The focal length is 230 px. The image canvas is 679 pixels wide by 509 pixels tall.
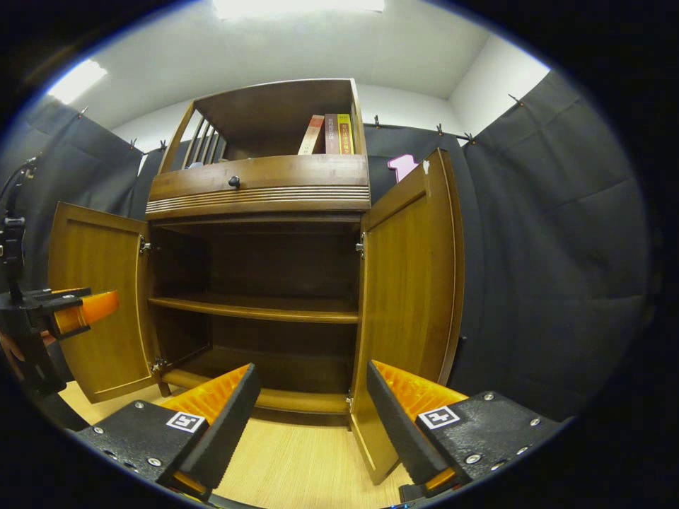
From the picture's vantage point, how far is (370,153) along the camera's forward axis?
1014mm

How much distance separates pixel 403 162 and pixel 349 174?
698 mm

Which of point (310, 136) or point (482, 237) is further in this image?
point (482, 237)

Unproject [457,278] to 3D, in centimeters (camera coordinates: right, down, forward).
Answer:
(8.9, 2.0, 15.3)

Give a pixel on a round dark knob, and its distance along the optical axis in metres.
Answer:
[233, 182], 0.422 metres

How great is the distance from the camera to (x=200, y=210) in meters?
0.432

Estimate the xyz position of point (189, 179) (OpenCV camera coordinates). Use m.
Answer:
(-0.361, -0.219, 0.442)

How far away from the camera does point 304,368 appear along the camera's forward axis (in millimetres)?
677

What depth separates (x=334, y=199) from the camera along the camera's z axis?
0.444 m

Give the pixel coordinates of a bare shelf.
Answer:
[254, 307]

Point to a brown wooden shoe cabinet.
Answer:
[261,187]

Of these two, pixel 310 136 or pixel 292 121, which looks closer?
pixel 310 136

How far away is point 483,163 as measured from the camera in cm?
97.3

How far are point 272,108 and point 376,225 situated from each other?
28.20 inches

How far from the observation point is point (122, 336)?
311 millimetres

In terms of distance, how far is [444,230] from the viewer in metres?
0.166

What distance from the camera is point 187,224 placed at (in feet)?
1.517

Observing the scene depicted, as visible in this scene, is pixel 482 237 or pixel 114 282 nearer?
pixel 114 282

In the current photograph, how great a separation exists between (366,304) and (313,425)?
1.404 ft

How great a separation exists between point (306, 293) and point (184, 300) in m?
0.429
